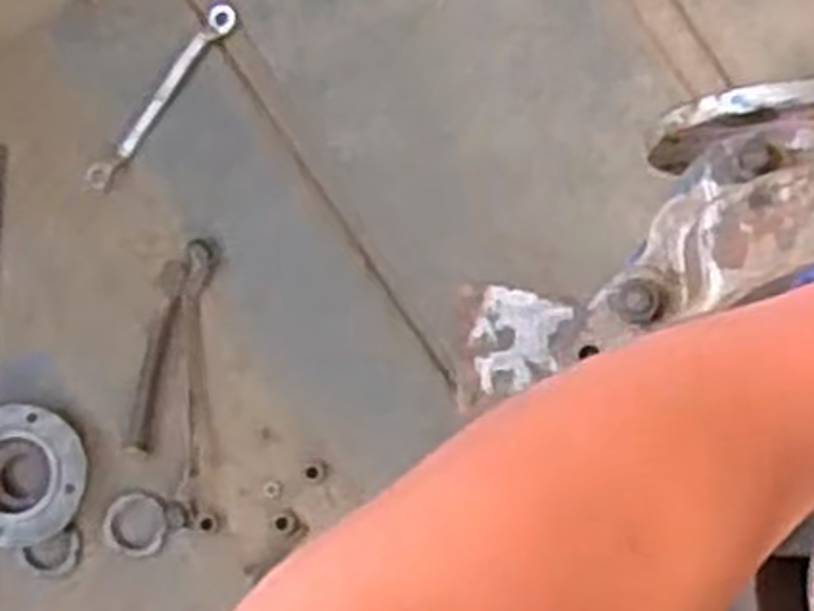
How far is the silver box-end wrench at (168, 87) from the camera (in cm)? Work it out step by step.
Edge pixels: (232, 6), (94, 190)
Physical size parallel to the image plane: about 27.1 cm
Apparent size = sqrt((232 - 94)^2 + (190 - 6)^2) = 230 px
Focal length: about 1270 px
Distance = focal length * physical size / apparent size = 1270 * 27.1 / 230 = 149.6 cm
